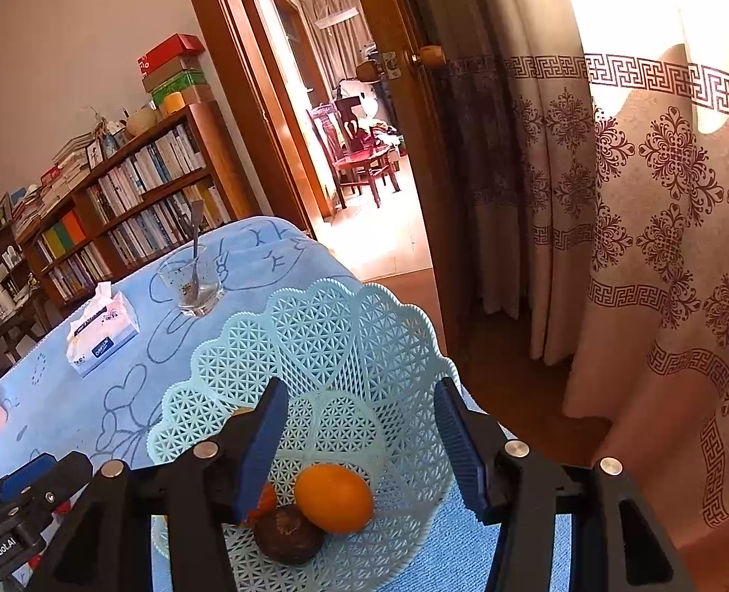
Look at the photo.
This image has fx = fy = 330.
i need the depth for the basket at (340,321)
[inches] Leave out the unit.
9.0
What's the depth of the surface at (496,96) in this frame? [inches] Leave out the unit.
28.3
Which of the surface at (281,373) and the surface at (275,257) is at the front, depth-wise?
surface at (281,373)
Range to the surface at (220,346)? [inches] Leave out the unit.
9.4
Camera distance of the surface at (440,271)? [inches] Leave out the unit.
30.4
